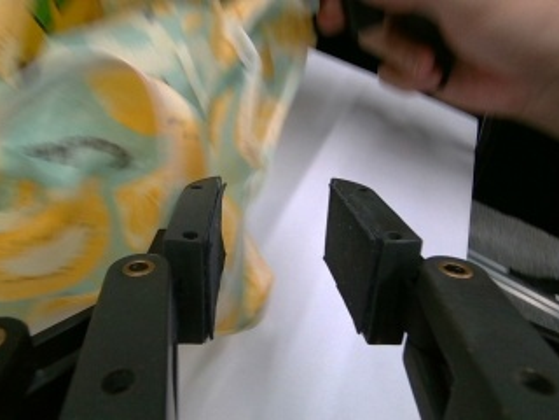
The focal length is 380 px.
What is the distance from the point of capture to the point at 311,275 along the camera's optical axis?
0.648 feet

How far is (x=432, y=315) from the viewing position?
71mm

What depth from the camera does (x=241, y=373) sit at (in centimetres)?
15.5

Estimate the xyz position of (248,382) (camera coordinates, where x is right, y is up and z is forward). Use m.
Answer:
(-0.013, -0.070, 0.154)

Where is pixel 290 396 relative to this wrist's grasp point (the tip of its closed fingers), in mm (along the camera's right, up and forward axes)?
(3, -74, 43)

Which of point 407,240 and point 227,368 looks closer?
point 407,240

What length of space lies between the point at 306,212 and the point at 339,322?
7.0 centimetres

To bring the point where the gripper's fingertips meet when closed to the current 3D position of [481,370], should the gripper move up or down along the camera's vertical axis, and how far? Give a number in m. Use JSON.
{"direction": "down", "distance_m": 0.020}

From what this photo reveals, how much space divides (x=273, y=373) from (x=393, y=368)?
5.7 centimetres

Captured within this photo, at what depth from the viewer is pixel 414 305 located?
8.1 cm

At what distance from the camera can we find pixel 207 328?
0.272 ft

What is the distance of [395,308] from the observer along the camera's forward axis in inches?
3.41

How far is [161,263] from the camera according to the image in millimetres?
70

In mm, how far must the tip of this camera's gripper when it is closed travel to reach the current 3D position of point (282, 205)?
115

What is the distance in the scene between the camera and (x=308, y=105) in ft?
1.016

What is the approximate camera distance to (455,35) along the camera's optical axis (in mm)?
214

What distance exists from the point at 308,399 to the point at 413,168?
0.621ft

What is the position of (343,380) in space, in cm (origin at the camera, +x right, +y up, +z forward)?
(2.7, -7.3, 16.6)

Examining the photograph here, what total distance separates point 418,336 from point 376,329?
0.011 m

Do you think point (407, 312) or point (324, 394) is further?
point (324, 394)

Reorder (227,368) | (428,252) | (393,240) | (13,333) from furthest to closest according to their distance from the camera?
(428,252) → (227,368) → (393,240) → (13,333)

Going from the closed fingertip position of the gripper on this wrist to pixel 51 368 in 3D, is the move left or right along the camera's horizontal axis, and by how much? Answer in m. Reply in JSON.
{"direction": "left", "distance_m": 0.039}

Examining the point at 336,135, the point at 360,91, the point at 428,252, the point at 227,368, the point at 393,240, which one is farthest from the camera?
the point at 360,91

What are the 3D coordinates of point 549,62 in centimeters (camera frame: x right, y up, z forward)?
(14.2, 7.8, 21.1)

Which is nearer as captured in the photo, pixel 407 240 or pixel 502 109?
pixel 407 240

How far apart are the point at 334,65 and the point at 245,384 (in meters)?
0.310
